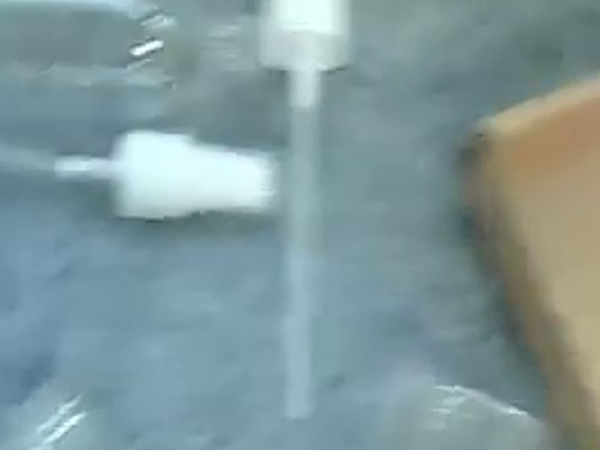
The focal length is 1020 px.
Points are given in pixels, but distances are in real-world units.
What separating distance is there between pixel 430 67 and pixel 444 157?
0.028 meters

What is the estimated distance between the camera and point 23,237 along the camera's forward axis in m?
0.291

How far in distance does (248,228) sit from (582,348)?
0.101 m

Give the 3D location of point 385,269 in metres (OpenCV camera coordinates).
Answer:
(0.024, 0.012, 0.286)

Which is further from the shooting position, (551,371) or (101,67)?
(101,67)

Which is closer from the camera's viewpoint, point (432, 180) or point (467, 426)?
point (467, 426)

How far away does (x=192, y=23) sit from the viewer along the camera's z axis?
0.311 m

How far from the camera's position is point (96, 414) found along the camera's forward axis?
275 mm

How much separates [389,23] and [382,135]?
0.035 m

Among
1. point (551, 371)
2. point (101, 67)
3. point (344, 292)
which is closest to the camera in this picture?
point (551, 371)

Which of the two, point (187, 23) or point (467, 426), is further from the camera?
point (187, 23)

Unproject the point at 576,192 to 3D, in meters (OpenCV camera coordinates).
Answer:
(0.078, -0.009, 0.289)

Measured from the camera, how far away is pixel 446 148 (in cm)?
29.7

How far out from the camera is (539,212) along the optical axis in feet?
0.943

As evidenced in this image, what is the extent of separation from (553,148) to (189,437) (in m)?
0.123

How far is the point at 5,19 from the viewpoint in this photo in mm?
313

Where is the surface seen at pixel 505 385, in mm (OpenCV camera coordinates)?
(56, 43, 275)

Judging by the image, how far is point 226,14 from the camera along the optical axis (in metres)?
0.312

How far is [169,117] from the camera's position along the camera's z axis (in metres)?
0.302

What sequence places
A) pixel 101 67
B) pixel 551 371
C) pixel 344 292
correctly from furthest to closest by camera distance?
pixel 101 67
pixel 344 292
pixel 551 371

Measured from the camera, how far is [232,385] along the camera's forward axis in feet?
0.907

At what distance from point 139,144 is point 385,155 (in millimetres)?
70

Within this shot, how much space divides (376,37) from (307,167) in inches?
1.77
